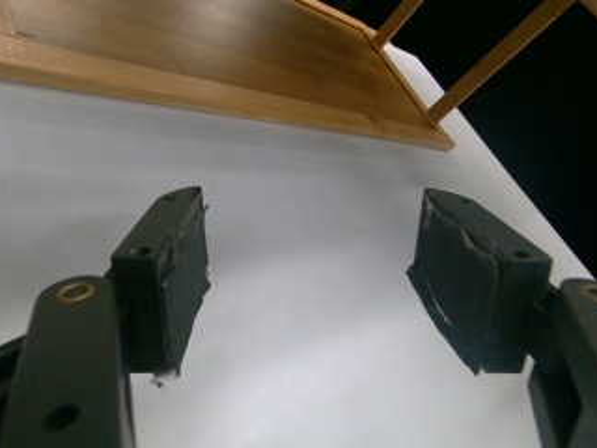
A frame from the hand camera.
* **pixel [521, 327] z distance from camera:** 8 centimetres
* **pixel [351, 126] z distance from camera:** 35 centimetres
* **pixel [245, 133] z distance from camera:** 27 centimetres
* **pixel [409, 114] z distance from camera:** 47 centimetres
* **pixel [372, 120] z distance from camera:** 38 centimetres
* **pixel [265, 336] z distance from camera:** 18 centimetres
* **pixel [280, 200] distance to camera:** 25 centimetres
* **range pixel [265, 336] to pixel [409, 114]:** 37 centimetres
